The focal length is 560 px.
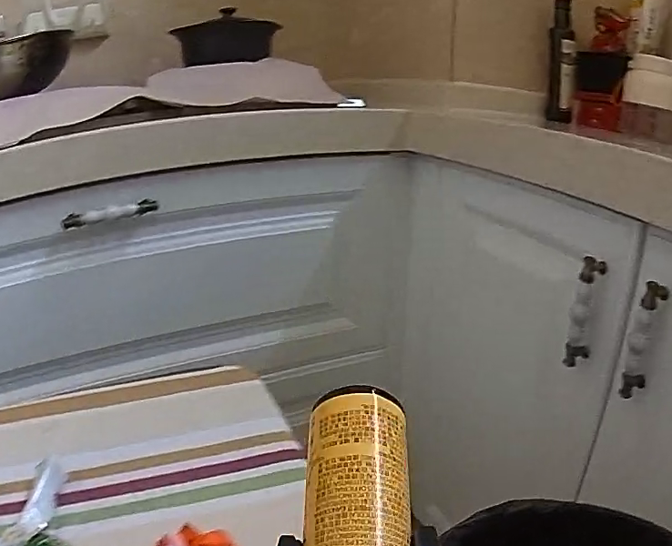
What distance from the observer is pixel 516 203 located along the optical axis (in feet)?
2.022

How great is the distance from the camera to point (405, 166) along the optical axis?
2.613 ft

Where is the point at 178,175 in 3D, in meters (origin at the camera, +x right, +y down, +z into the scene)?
(-0.191, -0.126, 0.664)

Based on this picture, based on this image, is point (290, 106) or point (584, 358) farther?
point (290, 106)

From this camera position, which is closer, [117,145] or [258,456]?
[258,456]

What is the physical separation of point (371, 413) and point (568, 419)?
1.726 feet

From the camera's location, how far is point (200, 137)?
651 mm

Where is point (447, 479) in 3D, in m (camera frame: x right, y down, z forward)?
(0.176, 0.319, 0.819)

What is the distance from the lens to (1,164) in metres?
0.553

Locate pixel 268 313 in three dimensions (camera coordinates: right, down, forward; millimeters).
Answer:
(-95, 56, 783)

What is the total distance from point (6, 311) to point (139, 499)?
18.11 inches

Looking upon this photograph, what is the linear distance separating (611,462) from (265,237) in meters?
0.509

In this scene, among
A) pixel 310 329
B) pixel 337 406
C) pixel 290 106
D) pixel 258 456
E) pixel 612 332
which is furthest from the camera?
pixel 310 329

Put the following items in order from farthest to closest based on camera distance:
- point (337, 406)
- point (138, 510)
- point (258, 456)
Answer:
point (258, 456), point (138, 510), point (337, 406)

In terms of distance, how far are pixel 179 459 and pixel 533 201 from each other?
0.459m

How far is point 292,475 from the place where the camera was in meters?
0.300

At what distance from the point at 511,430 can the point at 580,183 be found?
333 millimetres

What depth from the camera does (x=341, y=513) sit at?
0.339 ft

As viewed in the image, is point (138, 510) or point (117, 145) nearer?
point (138, 510)

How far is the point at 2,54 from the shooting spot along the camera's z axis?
675 millimetres

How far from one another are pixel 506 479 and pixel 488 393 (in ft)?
0.389

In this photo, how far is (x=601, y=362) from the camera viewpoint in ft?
1.707

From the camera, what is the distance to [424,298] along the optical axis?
2.697ft
